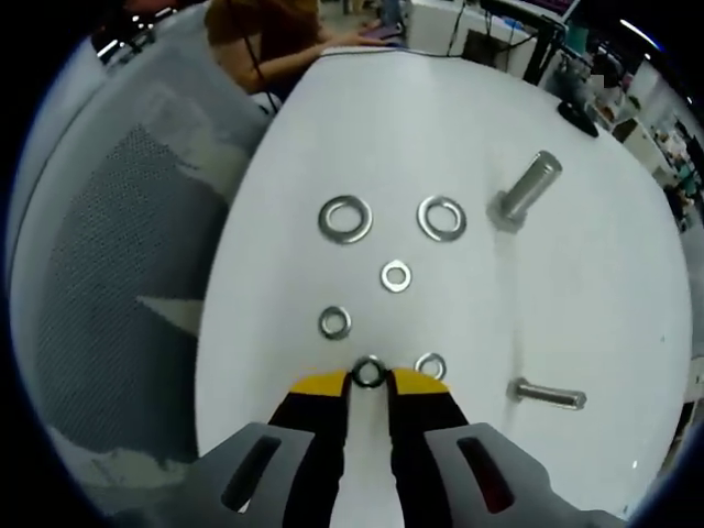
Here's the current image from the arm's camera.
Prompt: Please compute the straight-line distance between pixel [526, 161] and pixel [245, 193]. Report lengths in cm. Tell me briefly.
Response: Around 26.6 cm.

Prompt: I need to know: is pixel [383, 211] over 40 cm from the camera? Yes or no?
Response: No

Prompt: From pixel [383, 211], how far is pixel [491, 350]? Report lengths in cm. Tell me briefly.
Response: Roughly 11.6 cm.

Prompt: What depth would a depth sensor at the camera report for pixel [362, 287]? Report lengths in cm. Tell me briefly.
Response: Estimated at 14.0 cm.

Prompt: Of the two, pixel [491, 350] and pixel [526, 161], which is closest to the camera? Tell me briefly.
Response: Pretty sure it's pixel [491, 350].

